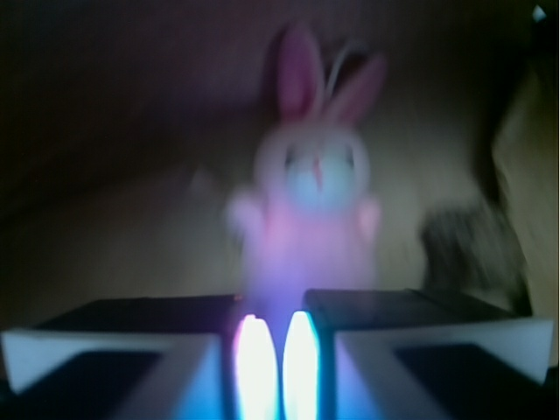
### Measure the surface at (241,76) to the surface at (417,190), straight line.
I get 3.1 inches.

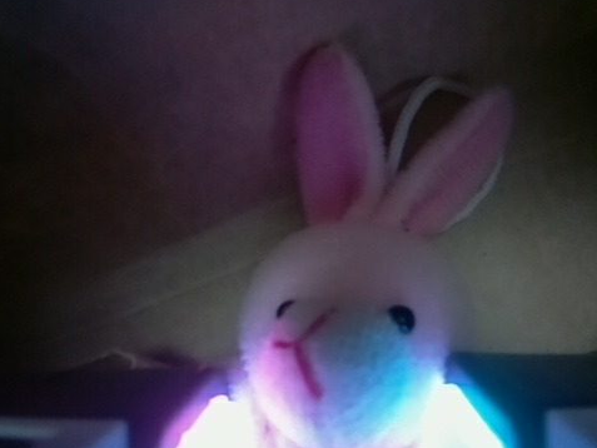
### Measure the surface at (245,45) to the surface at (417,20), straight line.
I get 1.2 inches.

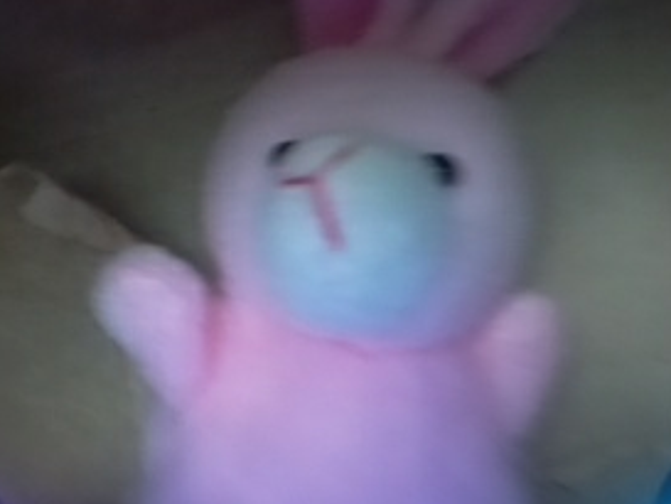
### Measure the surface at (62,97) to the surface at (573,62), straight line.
I get 2.7 inches.

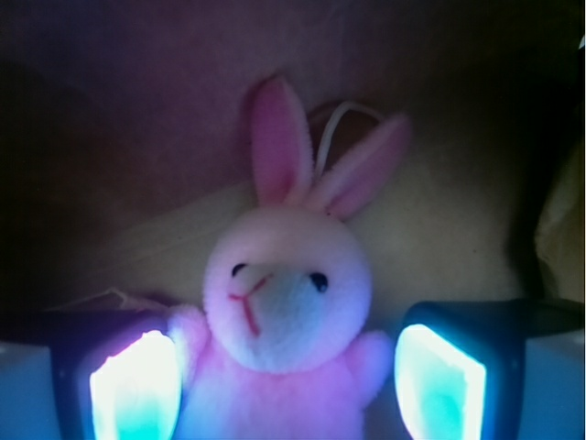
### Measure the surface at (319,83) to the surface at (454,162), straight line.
I get 1.9 inches.

